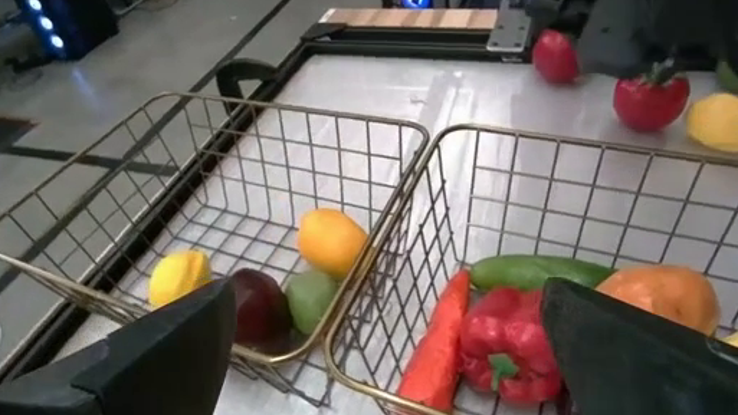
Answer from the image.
Along the camera's viewing axis, the spot at x=148, y=65 is 2.96 m out.
Seen from the camera, the spot at x=573, y=269 lies at a depth of 0.36 m.
The segment joining the spot at x=463, y=263 and the spot at x=2, y=249 has a length of 2.07 m.
The z-distance from the camera to the spot at x=463, y=263 is 0.43 m.
The depth gap between the spot at x=2, y=249 and the farther spot at x=235, y=38 is 1.32 m.
Between the spot at x=48, y=196 and the spot at x=49, y=71, the greater distance from the camera belongs to the spot at x=49, y=71.
